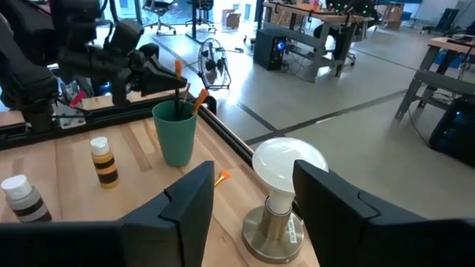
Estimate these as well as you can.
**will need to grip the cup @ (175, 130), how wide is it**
75mm

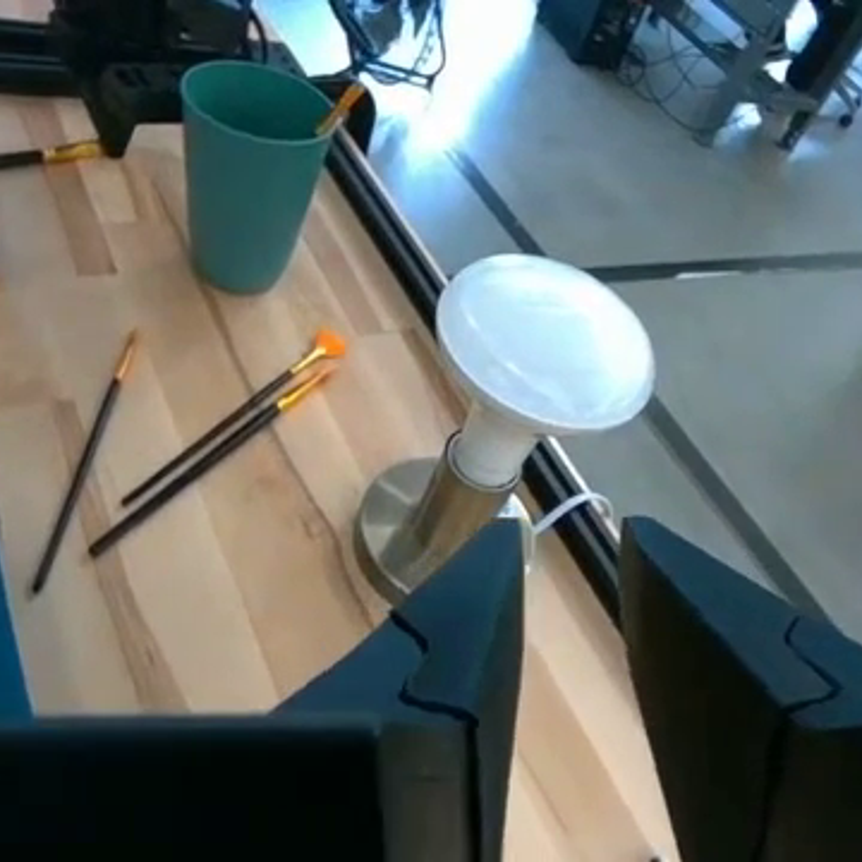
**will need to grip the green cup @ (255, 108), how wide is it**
73mm

